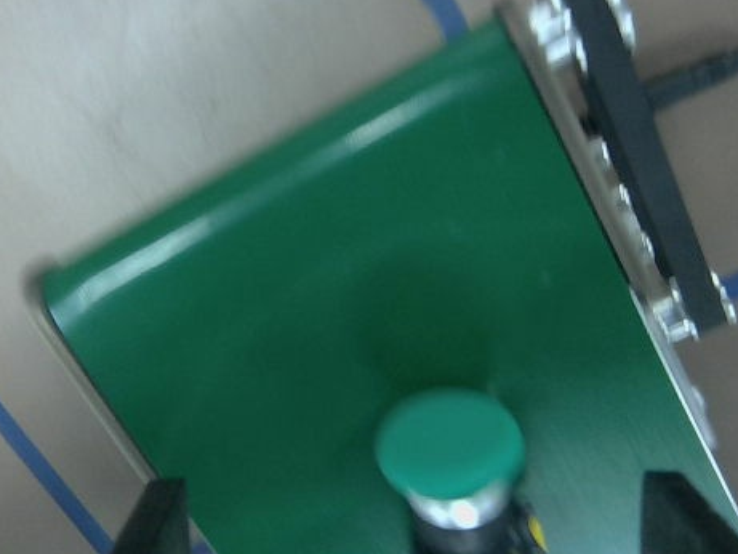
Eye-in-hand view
Is 2.5 centimeters more than the distance from the fingertips to the green button at column 450, row 442? True or false?
Answer:
false
